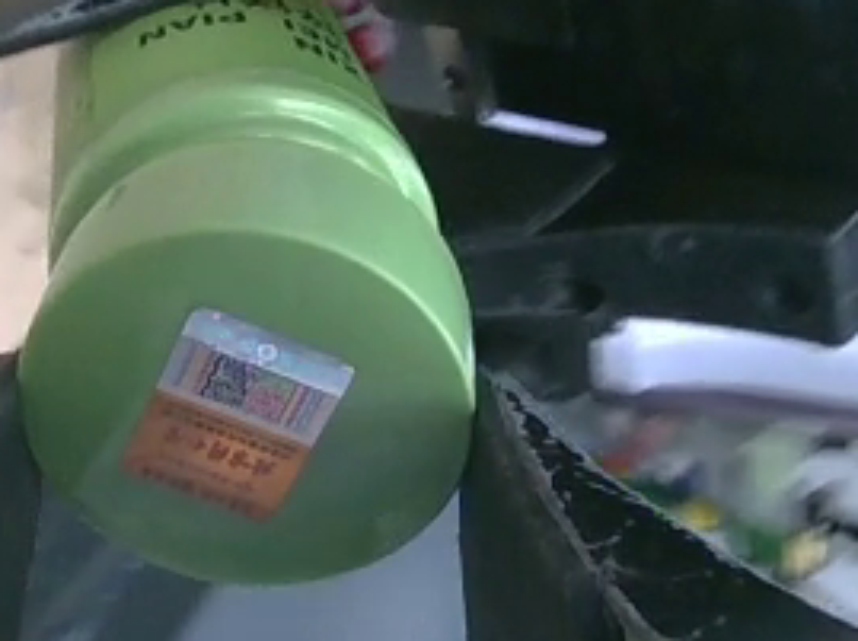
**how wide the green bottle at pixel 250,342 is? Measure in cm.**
4.6

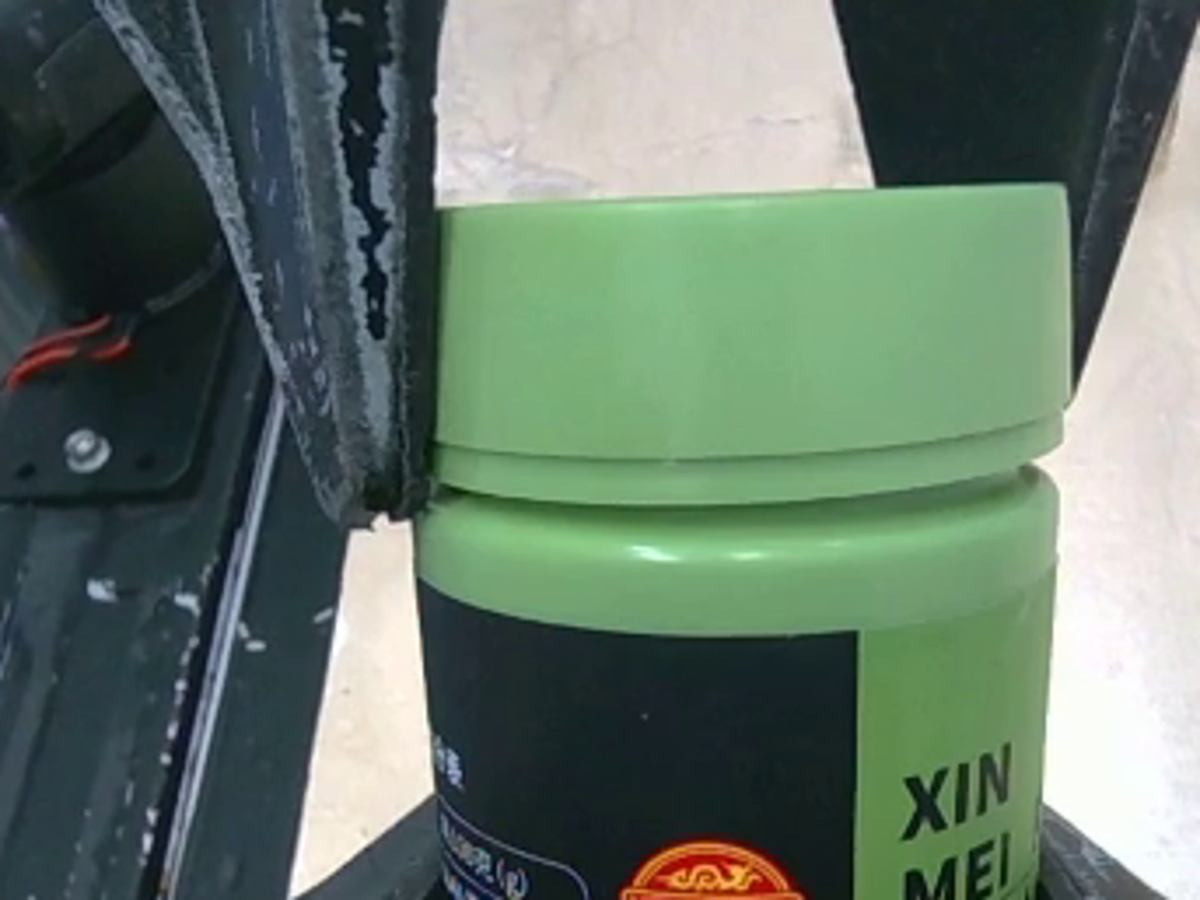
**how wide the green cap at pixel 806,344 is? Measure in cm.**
1.7

